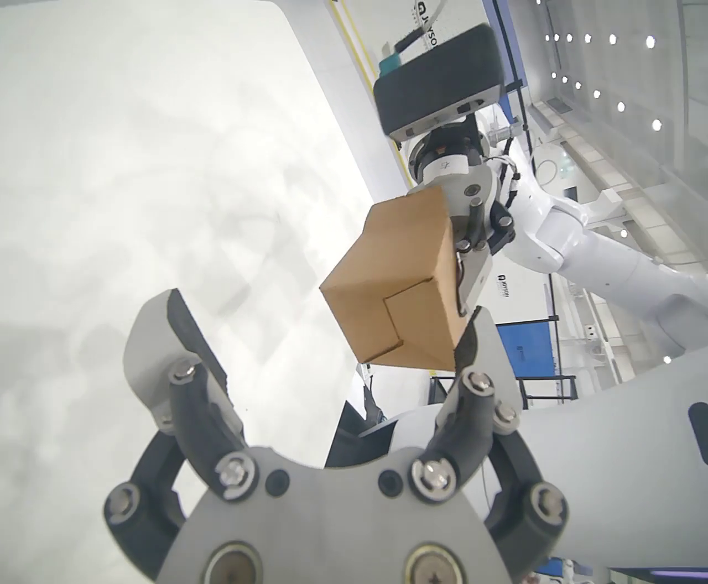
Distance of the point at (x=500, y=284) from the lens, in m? 3.42m
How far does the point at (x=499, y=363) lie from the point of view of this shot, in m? 0.09m
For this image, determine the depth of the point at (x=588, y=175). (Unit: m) 4.60m
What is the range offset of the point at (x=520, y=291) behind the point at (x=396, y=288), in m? 3.20m
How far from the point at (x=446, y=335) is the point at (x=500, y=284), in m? 3.86m
